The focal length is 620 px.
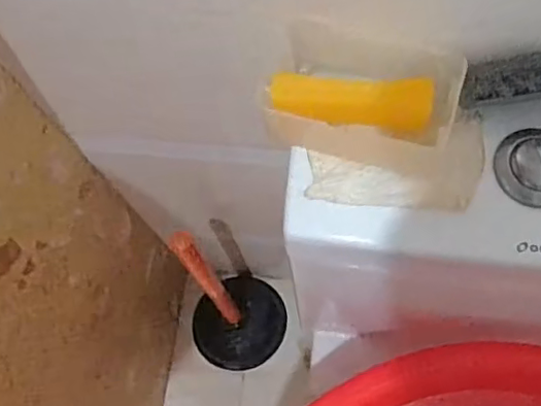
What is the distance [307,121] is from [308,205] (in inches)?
2.27

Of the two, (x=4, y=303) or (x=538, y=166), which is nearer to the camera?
(x=538, y=166)

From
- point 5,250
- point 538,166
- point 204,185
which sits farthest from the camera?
point 204,185

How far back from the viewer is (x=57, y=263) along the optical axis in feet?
2.18

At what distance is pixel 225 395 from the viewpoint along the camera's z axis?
1109 mm

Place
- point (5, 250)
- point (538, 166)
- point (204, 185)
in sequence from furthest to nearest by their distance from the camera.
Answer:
point (204, 185)
point (5, 250)
point (538, 166)

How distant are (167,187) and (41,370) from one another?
0.23 m

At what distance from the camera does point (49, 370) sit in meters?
0.67

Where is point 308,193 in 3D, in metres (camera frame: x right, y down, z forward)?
(0.028, -0.007, 0.428)

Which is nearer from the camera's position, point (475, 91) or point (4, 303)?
point (475, 91)

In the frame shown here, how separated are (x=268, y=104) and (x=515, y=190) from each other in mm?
178

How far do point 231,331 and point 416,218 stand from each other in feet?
2.45

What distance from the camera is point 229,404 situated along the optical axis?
1.11 meters

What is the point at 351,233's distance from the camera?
422 millimetres

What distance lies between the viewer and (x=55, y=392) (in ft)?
2.24

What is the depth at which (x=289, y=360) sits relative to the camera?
1.10 metres

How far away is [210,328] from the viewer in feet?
3.65

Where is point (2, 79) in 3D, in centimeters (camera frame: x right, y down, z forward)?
(-21.8, -10.2, 54.4)

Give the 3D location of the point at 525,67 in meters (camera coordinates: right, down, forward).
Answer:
(0.172, -0.091, 0.400)

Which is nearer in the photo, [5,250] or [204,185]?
[5,250]

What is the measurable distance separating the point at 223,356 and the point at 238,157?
537 mm

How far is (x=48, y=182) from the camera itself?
0.64m

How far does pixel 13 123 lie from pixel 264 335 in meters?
0.65
